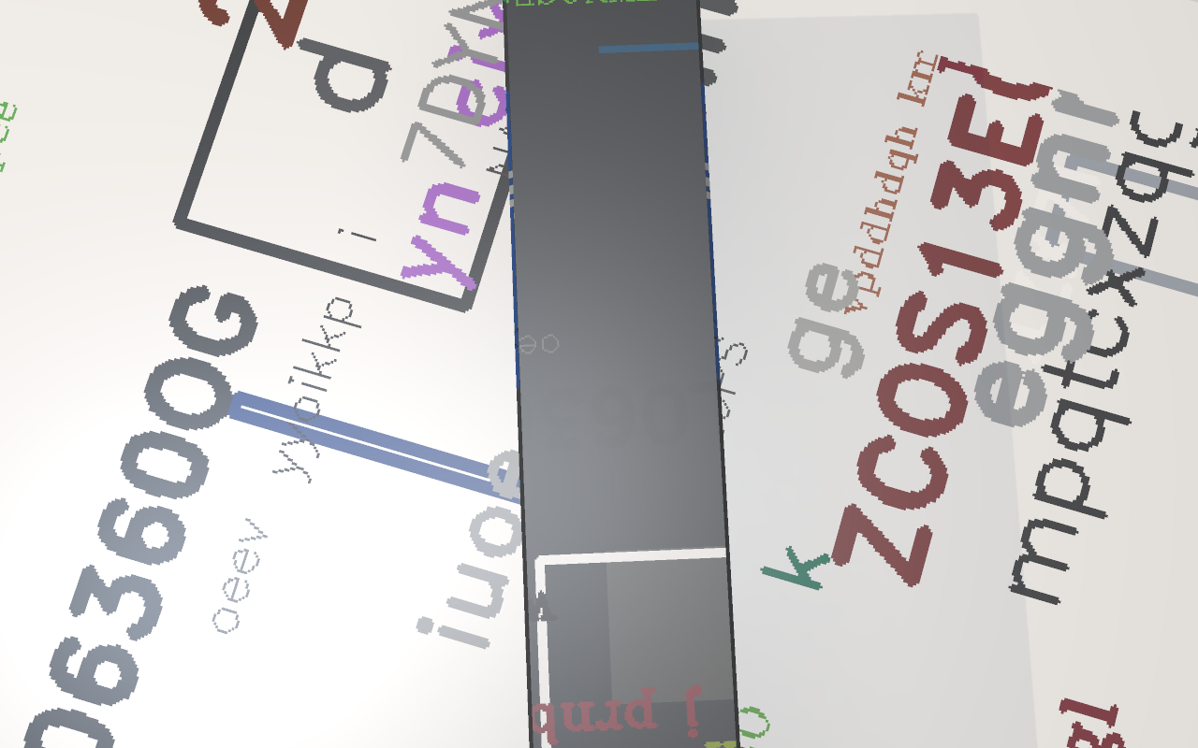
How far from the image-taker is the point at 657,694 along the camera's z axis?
1.263 ft

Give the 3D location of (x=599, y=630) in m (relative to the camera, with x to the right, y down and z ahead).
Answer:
(0.000, 0.048, 0.387)

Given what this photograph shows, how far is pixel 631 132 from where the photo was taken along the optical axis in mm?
405

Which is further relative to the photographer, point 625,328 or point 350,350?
point 350,350

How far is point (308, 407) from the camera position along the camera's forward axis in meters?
0.439

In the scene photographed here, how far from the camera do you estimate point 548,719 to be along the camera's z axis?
1.260 ft

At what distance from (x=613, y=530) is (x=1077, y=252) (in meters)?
0.127

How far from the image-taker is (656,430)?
39.4cm

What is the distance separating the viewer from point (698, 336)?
0.397 meters

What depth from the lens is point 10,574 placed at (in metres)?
0.432

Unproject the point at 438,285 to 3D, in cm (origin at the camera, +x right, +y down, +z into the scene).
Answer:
(-3.5, -1.9, 44.4)

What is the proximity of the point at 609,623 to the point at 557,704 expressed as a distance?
0.059 feet

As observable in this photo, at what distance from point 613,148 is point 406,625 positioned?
0.358ft

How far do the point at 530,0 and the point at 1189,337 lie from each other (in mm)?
158

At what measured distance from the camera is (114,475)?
1.430 ft

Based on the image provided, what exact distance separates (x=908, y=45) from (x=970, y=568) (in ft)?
0.379

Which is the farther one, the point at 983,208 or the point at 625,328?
the point at 983,208

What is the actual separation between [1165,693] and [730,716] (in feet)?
0.338

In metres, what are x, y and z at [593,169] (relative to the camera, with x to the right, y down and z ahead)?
(-0.001, -0.040, 0.403)

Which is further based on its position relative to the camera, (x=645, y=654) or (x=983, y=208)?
(x=983, y=208)

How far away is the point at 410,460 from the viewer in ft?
1.432
